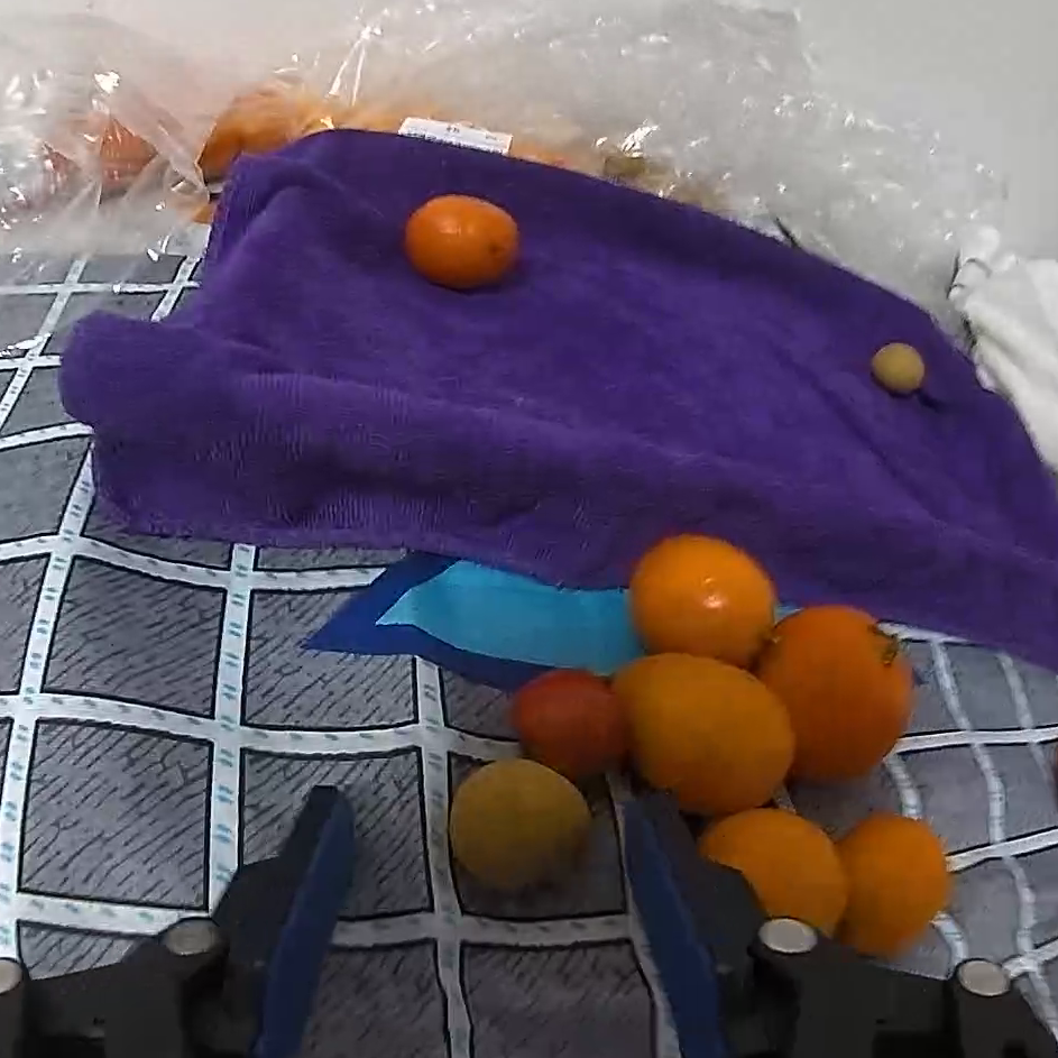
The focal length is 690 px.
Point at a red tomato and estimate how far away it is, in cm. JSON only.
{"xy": [570, 720], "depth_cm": 13.0}
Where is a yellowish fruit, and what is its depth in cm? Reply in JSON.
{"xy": [520, 824], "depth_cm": 11.6}
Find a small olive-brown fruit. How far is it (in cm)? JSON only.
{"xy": [899, 369], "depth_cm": 27.6}
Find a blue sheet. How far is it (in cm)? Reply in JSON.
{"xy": [500, 613], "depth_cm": 15.9}
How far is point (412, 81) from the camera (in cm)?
27.6
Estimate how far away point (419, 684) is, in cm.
14.3
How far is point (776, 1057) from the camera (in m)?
0.057
